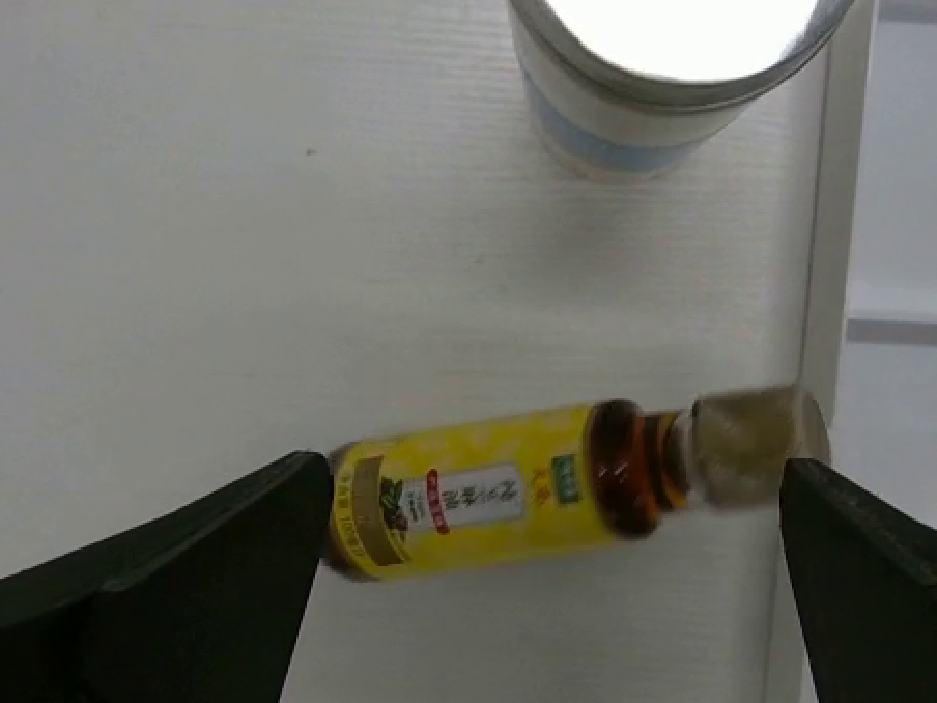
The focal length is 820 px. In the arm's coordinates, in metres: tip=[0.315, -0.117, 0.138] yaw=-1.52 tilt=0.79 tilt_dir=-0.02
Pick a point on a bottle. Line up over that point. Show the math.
Bottle: pixel (579, 477)
Where the gripper would land: (545, 422)
Error right in the image ~ 0.008 m
Error up in the image ~ -0.012 m
Image right, in the arm's axes = (cos(yaw), sin(yaw)) = (cos(-1.52), sin(-1.52)) = (0.051, -0.999)
Image up, in the arm's axes = (-sin(yaw), cos(yaw)) = (0.999, 0.051)
Move = error right * image right + error up * image up = 0.008 * (0.051, -0.999) + (-0.012) * (0.999, 0.051) = (-0.012, -0.009) m
Goal = tip + move = (0.315, -0.117) + (-0.012, -0.009) = (0.303, -0.126) m
Length of the move = sqrt((-0.012)**2 + (-0.009)**2) = 0.015 m
Lined up already (within 0.02 m)? 0.015 < 0.02, so yes
